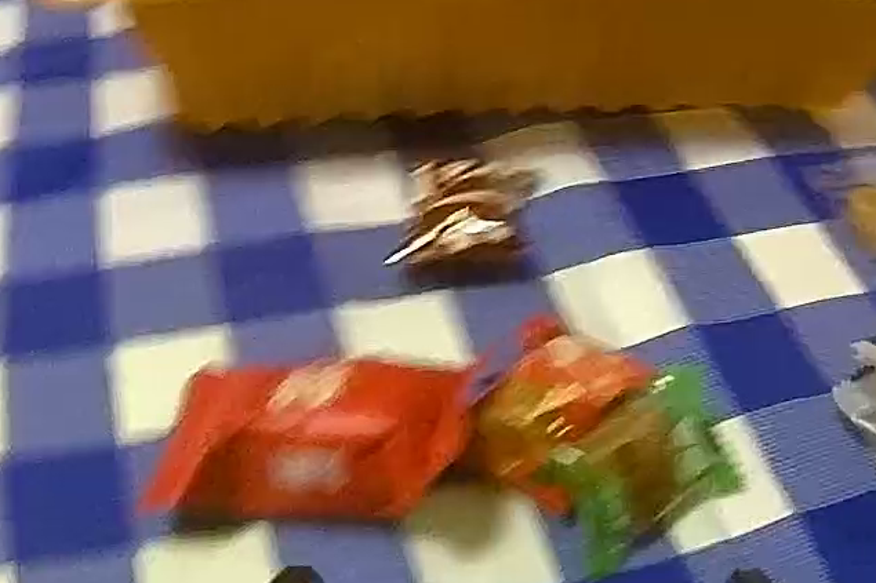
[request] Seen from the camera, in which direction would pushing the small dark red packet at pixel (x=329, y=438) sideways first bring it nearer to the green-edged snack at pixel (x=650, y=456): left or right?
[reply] right
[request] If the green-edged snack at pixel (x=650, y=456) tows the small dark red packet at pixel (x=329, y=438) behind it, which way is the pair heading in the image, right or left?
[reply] right
